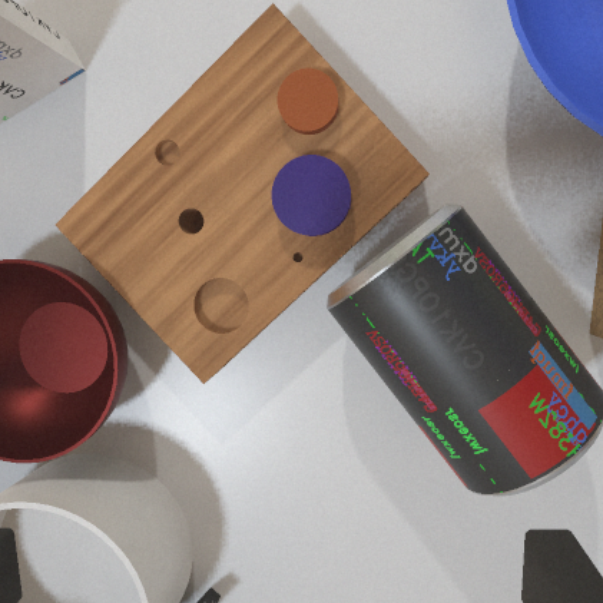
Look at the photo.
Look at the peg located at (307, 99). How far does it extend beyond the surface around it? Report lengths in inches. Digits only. 0.3
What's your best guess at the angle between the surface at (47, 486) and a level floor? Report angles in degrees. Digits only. 90
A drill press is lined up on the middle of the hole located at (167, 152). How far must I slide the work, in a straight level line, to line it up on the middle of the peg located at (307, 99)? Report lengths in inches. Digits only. 2.8
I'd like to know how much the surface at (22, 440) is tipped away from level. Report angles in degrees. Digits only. 71
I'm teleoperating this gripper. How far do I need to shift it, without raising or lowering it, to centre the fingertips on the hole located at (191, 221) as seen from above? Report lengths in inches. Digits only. 3.9
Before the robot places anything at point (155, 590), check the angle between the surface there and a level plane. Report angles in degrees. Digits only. 90
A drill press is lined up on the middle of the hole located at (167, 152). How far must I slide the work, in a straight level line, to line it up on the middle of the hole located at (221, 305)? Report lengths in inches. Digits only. 3.0
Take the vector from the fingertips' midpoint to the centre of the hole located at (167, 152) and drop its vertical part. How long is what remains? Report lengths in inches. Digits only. 5.2
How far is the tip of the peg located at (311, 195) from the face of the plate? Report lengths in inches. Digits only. 0.4
